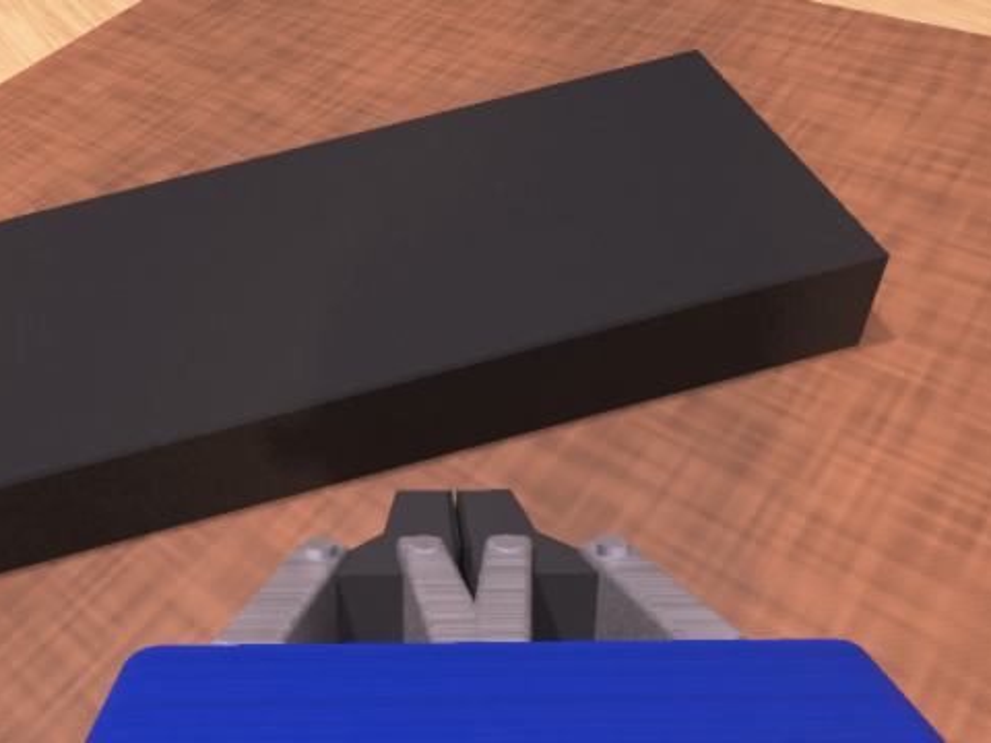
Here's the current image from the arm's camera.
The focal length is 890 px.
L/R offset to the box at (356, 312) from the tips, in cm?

2 centimetres to the left.

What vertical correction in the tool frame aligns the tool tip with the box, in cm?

4 centimetres up.

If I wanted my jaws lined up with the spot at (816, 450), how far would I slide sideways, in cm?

7 centimetres to the right.

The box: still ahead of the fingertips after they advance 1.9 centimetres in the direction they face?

Yes.

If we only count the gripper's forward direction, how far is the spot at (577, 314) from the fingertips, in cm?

3 centimetres.

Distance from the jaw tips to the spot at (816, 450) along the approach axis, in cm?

2 centimetres.

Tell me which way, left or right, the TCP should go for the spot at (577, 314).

Right.

